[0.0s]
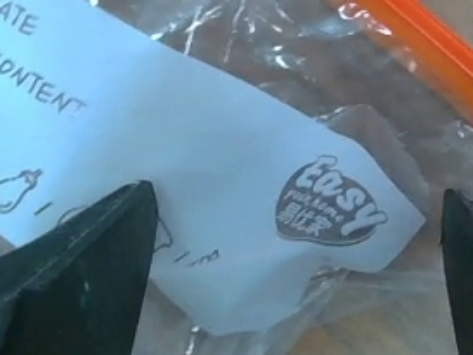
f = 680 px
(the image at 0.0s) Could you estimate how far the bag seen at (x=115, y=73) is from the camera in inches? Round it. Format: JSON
{"value_in": 6}
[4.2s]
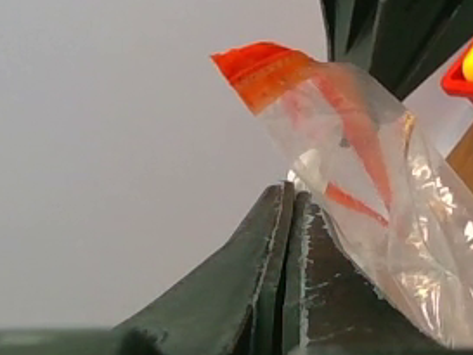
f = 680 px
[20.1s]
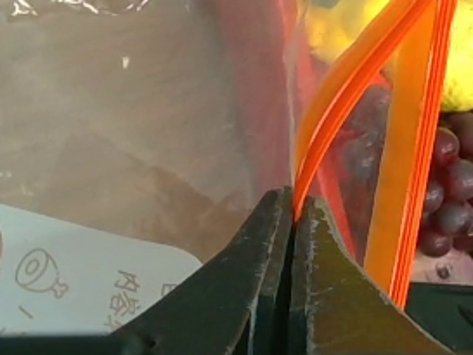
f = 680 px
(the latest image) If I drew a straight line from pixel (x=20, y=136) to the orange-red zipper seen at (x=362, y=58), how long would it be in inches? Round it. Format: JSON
{"value_in": 9}
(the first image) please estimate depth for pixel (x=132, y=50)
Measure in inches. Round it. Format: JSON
{"value_in": 5}
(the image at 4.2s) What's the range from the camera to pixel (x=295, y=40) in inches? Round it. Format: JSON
{"value_in": 26}
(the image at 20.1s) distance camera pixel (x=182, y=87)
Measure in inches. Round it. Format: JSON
{"value_in": 14}
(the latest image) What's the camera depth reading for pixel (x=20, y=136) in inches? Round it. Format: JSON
{"value_in": 13}
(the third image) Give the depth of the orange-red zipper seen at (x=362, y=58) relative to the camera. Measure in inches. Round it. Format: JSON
{"value_in": 6}
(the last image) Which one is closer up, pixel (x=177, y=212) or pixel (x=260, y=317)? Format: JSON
{"value": "pixel (x=260, y=317)"}
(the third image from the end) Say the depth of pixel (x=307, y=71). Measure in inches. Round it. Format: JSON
{"value_in": 6}
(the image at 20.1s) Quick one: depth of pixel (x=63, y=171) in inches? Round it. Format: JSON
{"value_in": 13}
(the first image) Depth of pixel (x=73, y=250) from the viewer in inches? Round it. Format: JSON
{"value_in": 4}
